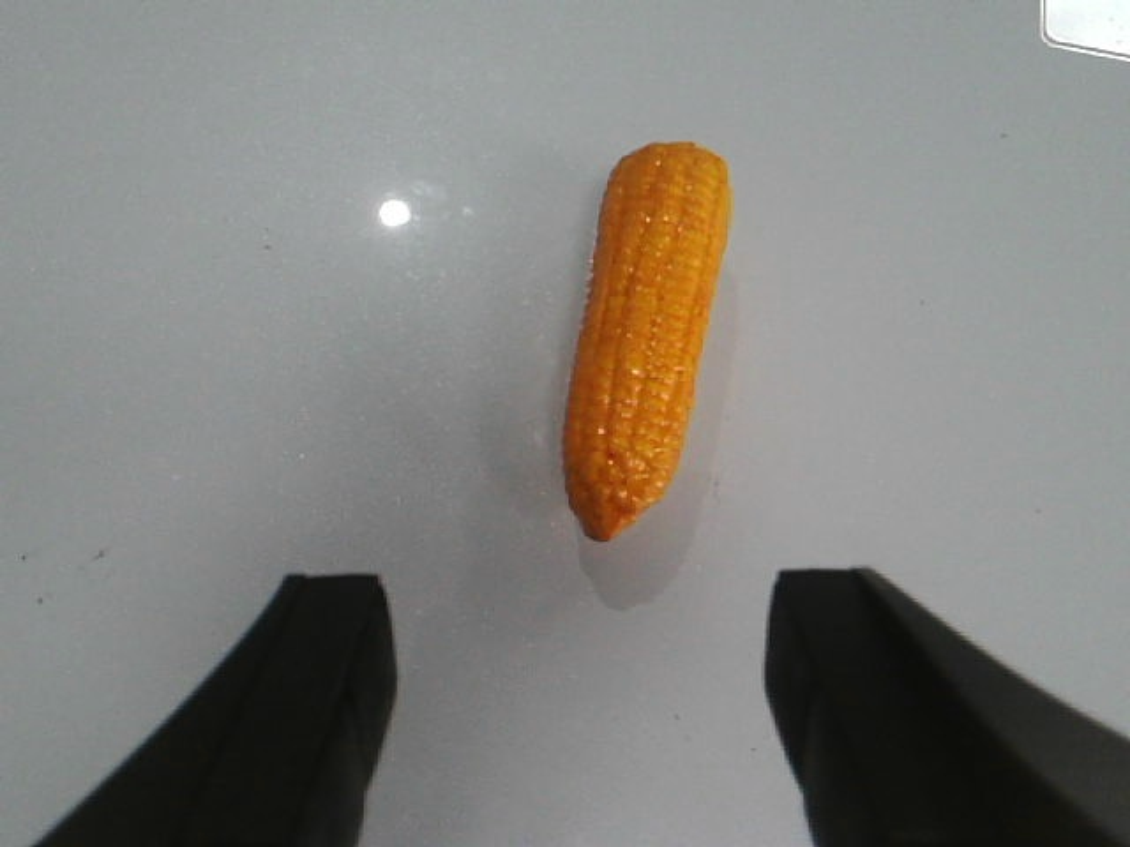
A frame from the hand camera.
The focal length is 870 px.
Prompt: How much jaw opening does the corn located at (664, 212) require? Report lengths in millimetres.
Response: 38

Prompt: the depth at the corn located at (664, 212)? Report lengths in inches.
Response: 11.0

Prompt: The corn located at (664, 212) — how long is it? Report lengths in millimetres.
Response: 133

